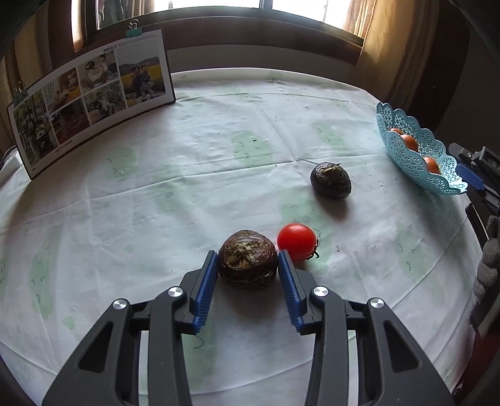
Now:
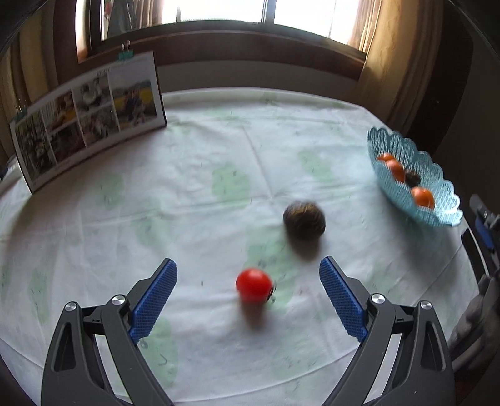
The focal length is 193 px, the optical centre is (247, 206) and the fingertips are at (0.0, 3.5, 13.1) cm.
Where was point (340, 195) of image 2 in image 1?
[357, 162]
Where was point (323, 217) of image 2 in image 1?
[348, 178]
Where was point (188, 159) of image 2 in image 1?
[204, 128]
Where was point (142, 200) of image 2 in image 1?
[159, 168]
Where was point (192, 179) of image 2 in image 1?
[212, 146]
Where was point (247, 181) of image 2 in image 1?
[268, 147]
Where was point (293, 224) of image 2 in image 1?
[322, 183]
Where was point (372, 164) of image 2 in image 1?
[382, 135]
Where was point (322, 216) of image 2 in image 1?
[347, 177]
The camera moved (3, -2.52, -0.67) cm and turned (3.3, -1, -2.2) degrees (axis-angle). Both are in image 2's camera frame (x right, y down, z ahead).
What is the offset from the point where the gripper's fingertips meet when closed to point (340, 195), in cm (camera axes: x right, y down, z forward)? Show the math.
Same point in image 1: (357, 162)
Lens distortion: too large to triangulate
Estimated depth ≈ 22.1 cm
Right of the camera ≈ 11.6 cm
Down from the camera ≈ -1.3 cm
Offset = (right, down, depth) - fingertips = (11.6, -1.3, 22.1) - (0.0, 3.5, 13.1) = (11.6, -4.8, 9.0) cm
Between the fingers? no
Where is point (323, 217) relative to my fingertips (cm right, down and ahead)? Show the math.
Same point in image 1: (348, 178)
Lens distortion: too large to triangulate
Estimated depth ≈ 17.6 cm
Right of the camera ≈ 7.3 cm
Down from the camera ≈ 1.0 cm
Offset = (right, down, depth) - fingertips = (7.3, 1.0, 17.6) - (0.0, 3.5, 13.1) = (7.3, -2.5, 4.5) cm
Between the fingers? no
